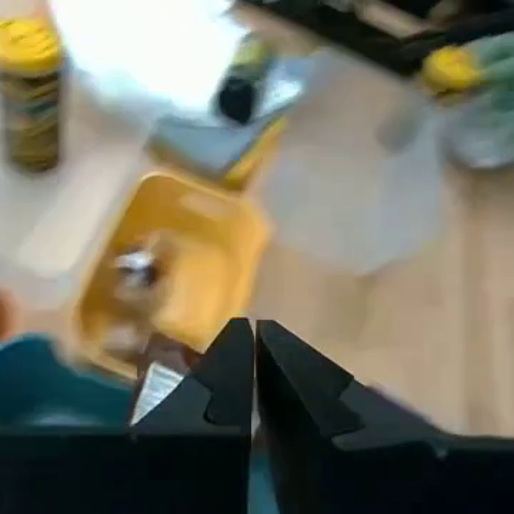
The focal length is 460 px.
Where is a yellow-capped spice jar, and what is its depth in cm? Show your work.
Pixel: (24, 43)
Endpoints: (1, 99), (59, 91)
Apparent size = √((59 − 1)² + (99 − 91)²) = 59 px
Real size ≈ 4.1 cm
Distance from the camera = focal length × real size ÷ apparent size = 460 × 4.1 ÷ 59 = 32.0 cm
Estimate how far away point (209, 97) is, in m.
0.475
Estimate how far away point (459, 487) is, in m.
0.035
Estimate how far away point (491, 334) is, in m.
0.431
